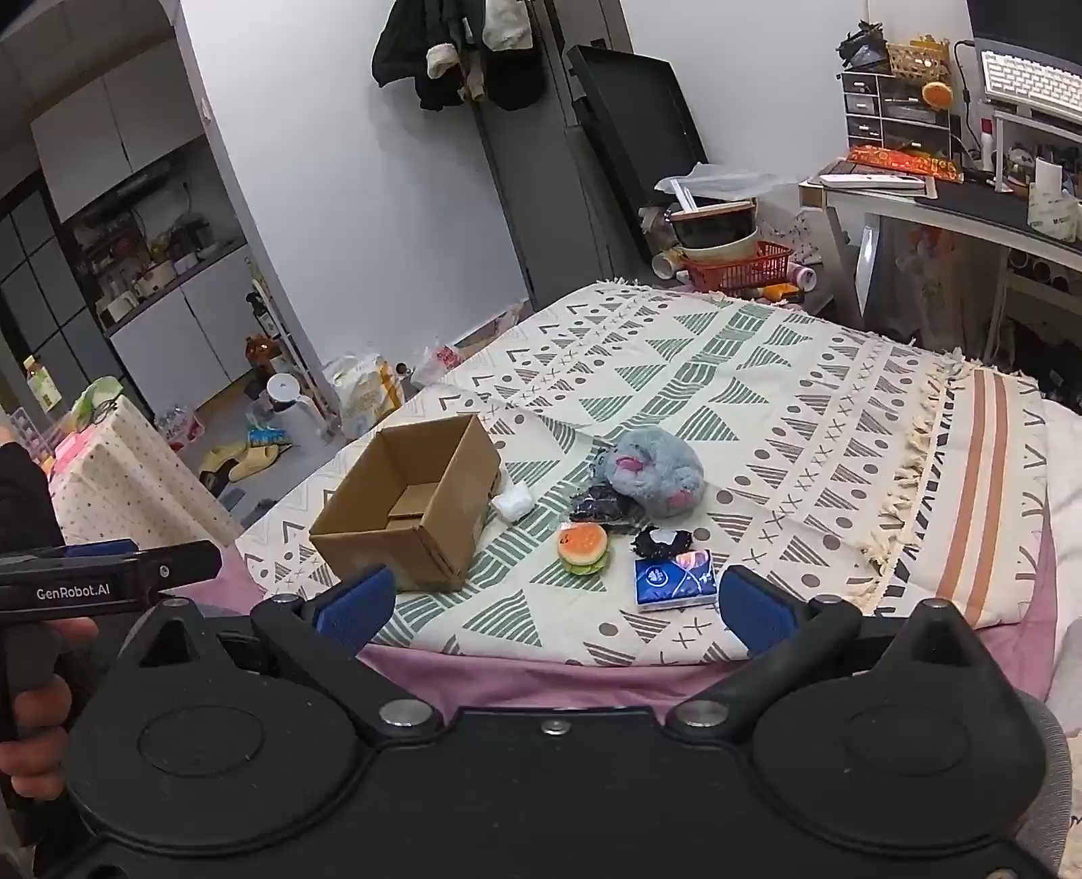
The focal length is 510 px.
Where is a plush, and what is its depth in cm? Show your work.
Position in the image: (651, 465)
Edge pixels: (635, 499), (681, 439)
Apparent size = √((681 - 635)² + (499 - 439)²) = 76 px
Actual size ≈ 7.7 cm
Depth = focal length · actual size / apparent size = 510 · 7.7 / 76 = 51.7 cm
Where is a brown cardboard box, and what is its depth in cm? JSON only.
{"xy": [407, 508], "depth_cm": 64.6}
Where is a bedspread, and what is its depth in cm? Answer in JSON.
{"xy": [873, 471], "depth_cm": 47.9}
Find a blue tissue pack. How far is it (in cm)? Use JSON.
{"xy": [681, 581], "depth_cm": 42.6}
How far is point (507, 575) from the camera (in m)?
0.512
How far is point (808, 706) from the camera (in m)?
0.053
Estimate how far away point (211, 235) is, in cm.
221.8
